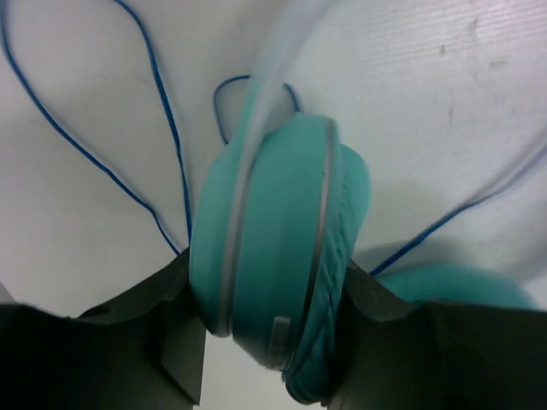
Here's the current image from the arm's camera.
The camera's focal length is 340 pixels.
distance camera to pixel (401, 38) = 0.117 m
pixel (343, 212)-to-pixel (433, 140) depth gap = 0.039 m
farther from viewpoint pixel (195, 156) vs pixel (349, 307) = pixel (195, 156)
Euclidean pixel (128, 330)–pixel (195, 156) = 0.099 m
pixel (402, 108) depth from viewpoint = 0.128 m
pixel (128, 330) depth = 0.060 m
